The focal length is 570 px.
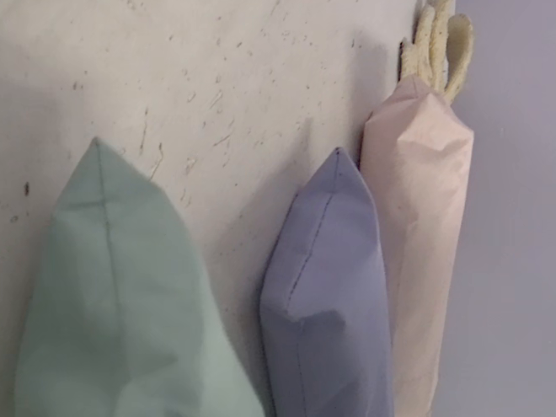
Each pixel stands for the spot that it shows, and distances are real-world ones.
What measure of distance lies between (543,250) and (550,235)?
0.014 metres

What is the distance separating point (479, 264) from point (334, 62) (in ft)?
1.321

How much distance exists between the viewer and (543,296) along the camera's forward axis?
62.6cm

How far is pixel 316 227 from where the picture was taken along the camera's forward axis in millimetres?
239

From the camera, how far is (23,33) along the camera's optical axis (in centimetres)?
10.8

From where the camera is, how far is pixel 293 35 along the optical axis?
0.237 m

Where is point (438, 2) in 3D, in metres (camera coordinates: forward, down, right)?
(0.439, -0.132, 0.100)

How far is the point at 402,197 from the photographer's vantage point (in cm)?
31.5

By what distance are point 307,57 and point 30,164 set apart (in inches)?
6.35

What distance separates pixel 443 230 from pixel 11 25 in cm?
26.4

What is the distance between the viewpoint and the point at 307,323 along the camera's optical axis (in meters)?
0.214

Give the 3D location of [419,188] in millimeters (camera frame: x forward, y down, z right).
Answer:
(312, -9, 62)

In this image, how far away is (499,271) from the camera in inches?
24.94

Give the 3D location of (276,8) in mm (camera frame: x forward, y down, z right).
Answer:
(219, -69, -3)

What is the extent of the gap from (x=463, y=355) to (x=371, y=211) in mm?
458

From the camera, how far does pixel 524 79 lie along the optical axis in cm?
58.8

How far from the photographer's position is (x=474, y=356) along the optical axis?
2.175 feet
